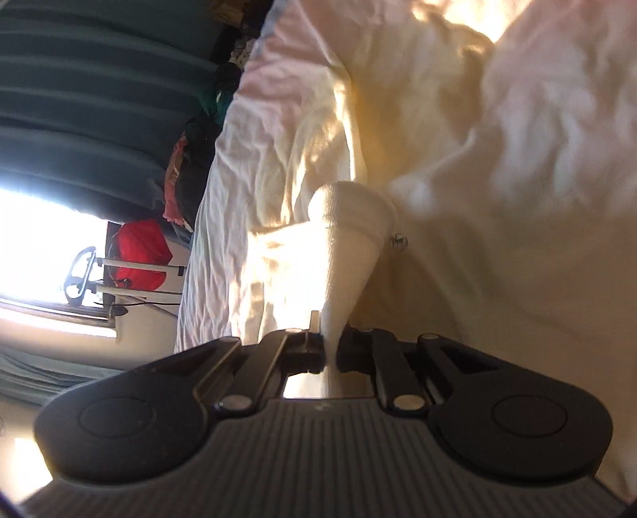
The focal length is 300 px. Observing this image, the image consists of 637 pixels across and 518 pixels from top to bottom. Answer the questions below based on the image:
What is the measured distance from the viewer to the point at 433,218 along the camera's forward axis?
0.15m

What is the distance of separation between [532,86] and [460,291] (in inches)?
4.88

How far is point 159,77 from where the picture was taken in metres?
1.11

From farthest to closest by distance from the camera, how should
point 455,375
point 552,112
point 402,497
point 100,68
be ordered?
point 100,68
point 552,112
point 455,375
point 402,497

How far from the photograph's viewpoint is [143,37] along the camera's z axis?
99.0cm

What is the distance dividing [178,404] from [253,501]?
2.9 cm

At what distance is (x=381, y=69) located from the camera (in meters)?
0.21

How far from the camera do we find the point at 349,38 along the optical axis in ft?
0.80

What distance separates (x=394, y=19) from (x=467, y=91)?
12.7 cm

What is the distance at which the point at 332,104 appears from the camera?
0.24m

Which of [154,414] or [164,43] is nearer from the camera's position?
[154,414]

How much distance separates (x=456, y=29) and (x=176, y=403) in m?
0.26

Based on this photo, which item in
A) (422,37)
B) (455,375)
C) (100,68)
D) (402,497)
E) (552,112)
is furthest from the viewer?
(100,68)

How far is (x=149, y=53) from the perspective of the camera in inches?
40.88

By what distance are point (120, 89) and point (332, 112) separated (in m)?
1.45

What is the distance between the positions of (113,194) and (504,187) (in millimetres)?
1529

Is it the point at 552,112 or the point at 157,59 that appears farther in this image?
the point at 157,59

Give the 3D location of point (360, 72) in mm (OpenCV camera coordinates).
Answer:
(32, -158, 229)

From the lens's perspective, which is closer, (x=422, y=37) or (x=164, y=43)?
(x=422, y=37)

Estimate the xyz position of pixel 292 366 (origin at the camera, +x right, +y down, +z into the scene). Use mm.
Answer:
(-11, 40, 96)

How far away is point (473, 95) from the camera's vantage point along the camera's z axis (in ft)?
0.49

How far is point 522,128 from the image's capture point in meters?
0.12

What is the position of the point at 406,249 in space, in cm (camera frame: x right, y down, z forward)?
(4.6, 0.0, 16.3)
